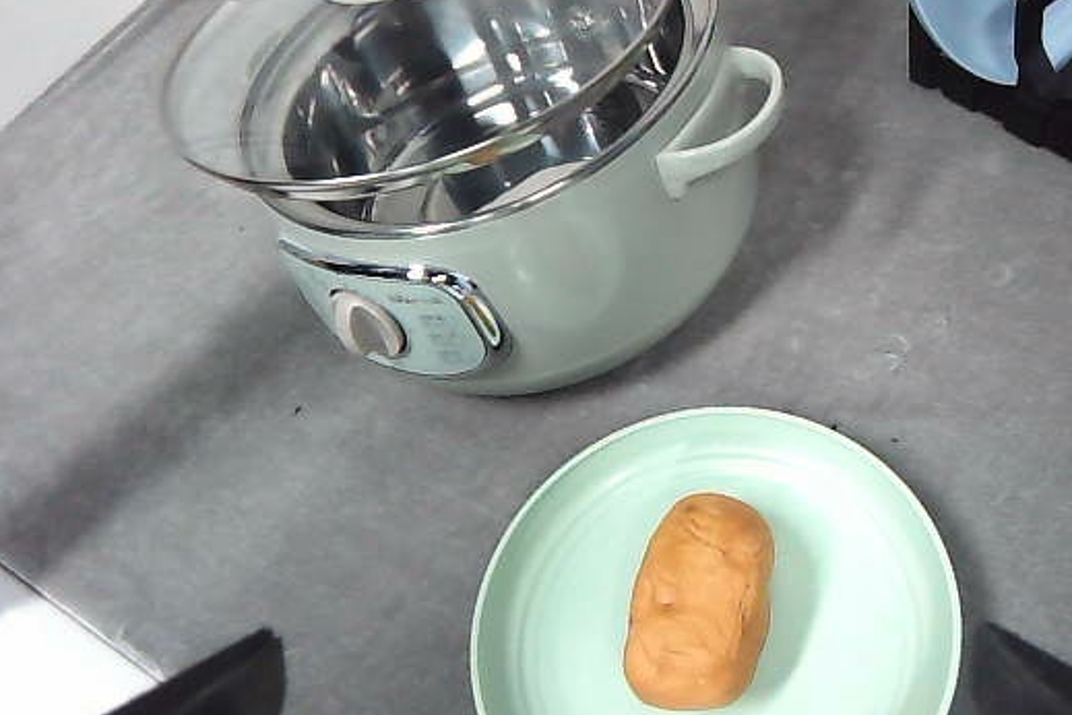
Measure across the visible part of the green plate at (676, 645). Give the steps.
Real size: about 19.5 cm
Endpoints: (471, 645), (959, 645)
Apparent size = 959 - 471 = 488 px
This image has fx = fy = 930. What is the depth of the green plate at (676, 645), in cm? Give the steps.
Distance from the camera = focal length * real size / apparent size = 930 * 19.5 / 488 = 37.2 cm
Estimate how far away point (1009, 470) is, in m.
0.405
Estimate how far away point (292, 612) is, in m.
0.457
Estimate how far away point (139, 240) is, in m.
0.654
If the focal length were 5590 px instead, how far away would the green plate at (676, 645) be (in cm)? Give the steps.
Distance from the camera = focal length * real size / apparent size = 5590 * 19.5 / 488 = 223.4 cm
